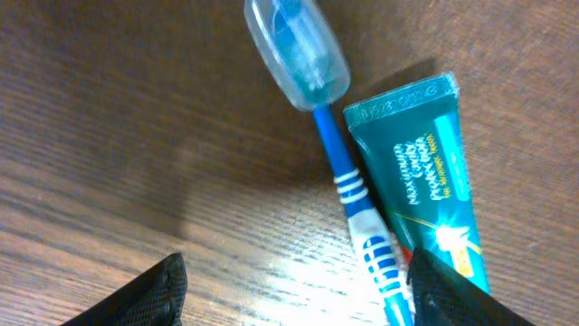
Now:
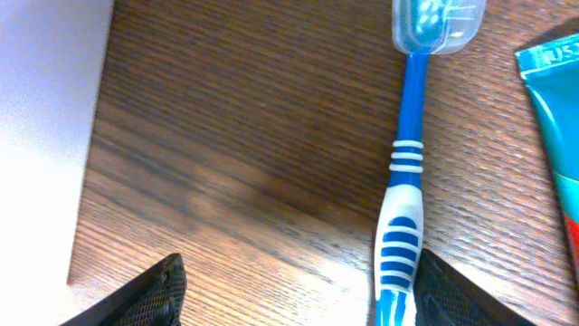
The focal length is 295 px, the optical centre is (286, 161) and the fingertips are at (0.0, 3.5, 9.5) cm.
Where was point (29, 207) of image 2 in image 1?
out of view
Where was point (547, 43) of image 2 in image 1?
[364, 101]
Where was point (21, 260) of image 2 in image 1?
out of view
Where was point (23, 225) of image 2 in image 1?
out of view
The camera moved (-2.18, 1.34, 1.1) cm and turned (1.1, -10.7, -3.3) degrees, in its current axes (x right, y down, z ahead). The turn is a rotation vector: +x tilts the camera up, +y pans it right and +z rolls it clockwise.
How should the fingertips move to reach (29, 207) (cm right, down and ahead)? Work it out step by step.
Match in image 1: out of view, so can't triangulate
Estimated depth: about 9.6 cm
Right of the camera = (x - centre x) * depth / focal length = (29 - 286) * 9.6 / 295 = -8.4 cm
Down from the camera = (y - centre y) * depth / focal length = (207 - 161) * 9.6 / 295 = 1.5 cm
From the fingertips = (right, down, depth) - fingertips = (-8.4, 1.5, 9.6) - (0.0, 3.5, 9.5) = (-8.4, -2.0, 0.1) cm
Would the fingertips close on that exact spot? no
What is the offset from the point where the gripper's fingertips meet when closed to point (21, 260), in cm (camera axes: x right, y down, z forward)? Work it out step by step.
Match in image 1: out of view, so can't triangulate
Estimated depth: about 10.1 cm
Right of the camera = (x - centre x) * depth / focal length = (21 - 286) * 10.1 / 295 = -9.1 cm
Down from the camera = (y - centre y) * depth / focal length = (260 - 161) * 10.1 / 295 = 3.4 cm
From the fingertips = (right, down, depth) - fingertips = (-9.1, 3.4, 10.1) - (0.0, 3.5, 9.5) = (-9.1, -0.1, 0.6) cm
Would the fingertips close on that exact spot? no
